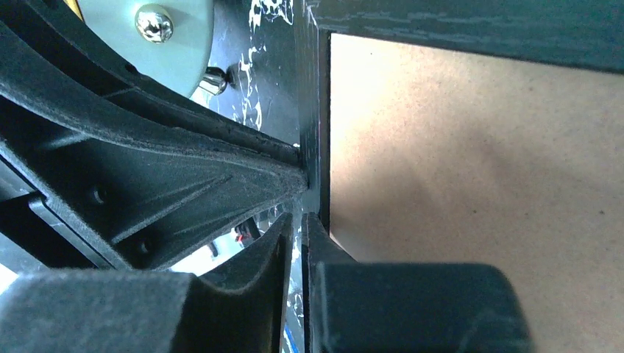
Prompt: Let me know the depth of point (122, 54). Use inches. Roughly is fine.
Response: 8 in

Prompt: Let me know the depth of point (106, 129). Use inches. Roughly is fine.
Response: 4 in

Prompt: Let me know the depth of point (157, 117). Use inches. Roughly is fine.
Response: 5 in

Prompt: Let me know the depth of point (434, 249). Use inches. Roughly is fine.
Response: 4 in

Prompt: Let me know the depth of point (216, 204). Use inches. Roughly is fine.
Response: 5 in

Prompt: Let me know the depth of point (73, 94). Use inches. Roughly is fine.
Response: 4 in

